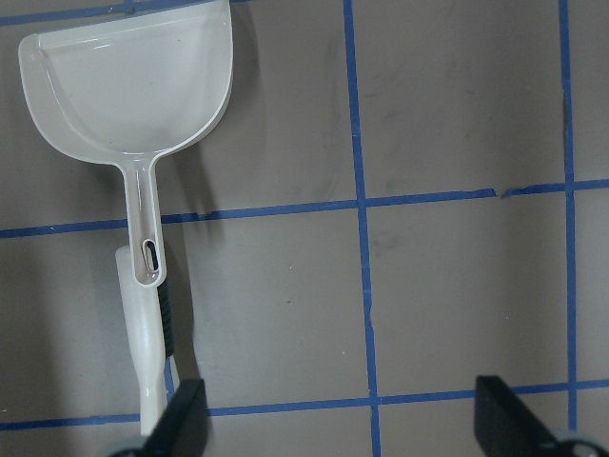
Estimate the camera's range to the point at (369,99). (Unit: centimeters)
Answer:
Depth: 49.2 cm.
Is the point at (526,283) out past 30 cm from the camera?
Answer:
yes
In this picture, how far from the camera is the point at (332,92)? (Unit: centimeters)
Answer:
Its depth is about 49.2 cm.
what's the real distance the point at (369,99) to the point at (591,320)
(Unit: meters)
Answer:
Approximately 0.365 m.
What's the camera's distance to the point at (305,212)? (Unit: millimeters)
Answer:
Estimated at 506 mm.
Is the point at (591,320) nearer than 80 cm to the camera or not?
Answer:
yes
